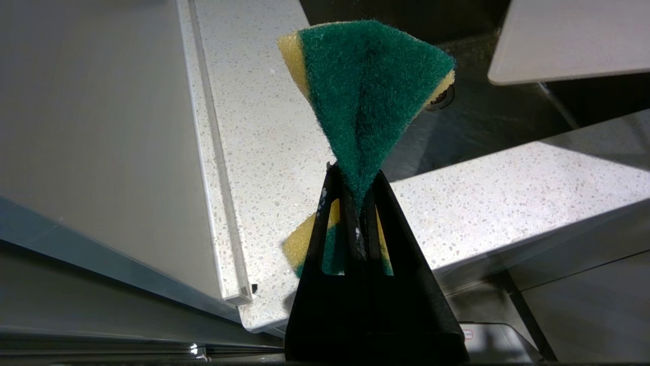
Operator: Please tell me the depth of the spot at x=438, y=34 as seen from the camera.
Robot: 29.1 in
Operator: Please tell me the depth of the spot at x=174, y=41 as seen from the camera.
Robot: 16.4 in
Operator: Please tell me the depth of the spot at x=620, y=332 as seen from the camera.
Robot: 27.3 in
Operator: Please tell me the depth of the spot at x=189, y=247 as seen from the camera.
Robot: 9.8 in
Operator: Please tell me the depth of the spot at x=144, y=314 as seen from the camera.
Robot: 8.3 in
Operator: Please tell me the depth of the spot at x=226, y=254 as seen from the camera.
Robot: 12.2 in
